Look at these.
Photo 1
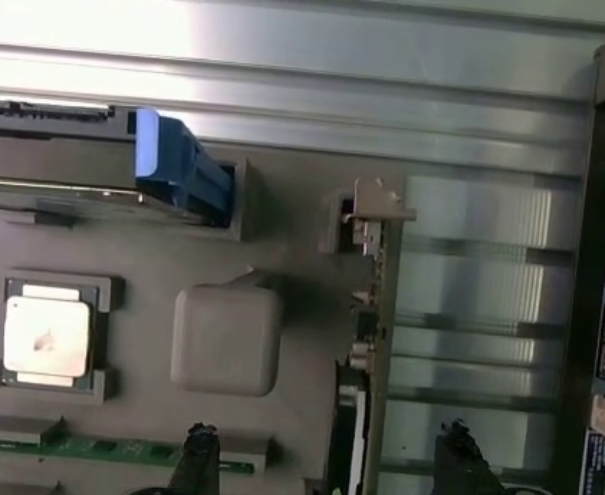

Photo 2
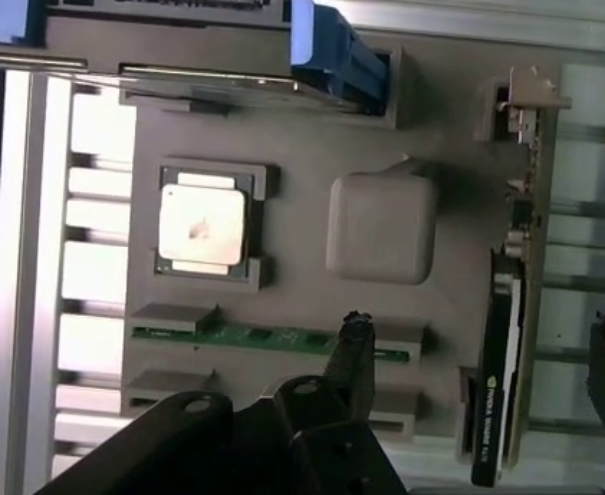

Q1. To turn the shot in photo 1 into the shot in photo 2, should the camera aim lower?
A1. yes

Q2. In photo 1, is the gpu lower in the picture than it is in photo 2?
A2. yes

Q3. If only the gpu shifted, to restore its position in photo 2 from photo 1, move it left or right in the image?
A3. right

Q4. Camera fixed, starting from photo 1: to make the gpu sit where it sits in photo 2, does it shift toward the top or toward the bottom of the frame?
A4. toward the top

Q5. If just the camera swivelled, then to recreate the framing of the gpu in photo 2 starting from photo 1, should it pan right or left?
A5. left

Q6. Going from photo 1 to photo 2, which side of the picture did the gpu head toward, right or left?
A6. right

